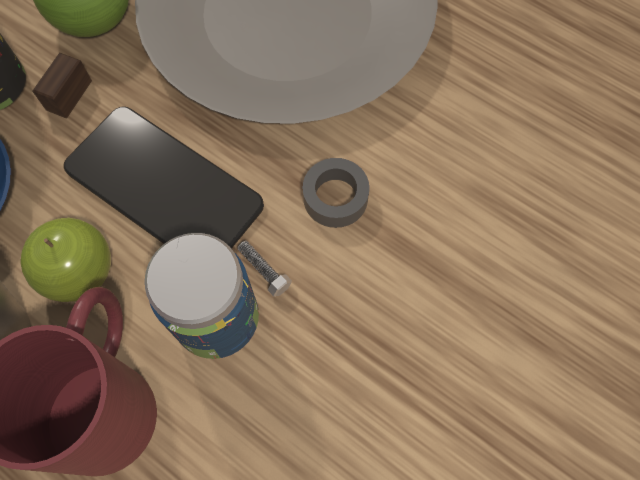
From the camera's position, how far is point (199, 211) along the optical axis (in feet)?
1.617

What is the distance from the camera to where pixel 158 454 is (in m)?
0.435

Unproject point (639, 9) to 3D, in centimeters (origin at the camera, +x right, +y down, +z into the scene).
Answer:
(28.5, -20.5, 57.3)

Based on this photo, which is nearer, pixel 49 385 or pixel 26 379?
pixel 26 379

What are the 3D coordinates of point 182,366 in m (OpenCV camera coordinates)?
(-0.098, 0.090, 0.457)

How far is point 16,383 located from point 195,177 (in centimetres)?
19.8

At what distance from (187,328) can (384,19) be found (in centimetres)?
33.2

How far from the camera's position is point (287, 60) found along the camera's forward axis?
55.0 cm

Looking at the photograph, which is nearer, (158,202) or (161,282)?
(161,282)

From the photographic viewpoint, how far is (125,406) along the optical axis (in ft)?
1.227

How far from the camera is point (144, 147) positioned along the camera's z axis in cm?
51.4

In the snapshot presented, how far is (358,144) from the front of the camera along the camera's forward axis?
1.717ft

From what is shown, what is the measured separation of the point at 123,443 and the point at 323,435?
0.132m

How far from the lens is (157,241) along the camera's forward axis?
49.3cm

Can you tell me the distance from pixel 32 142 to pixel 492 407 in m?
0.413

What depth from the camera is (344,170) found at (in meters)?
0.494
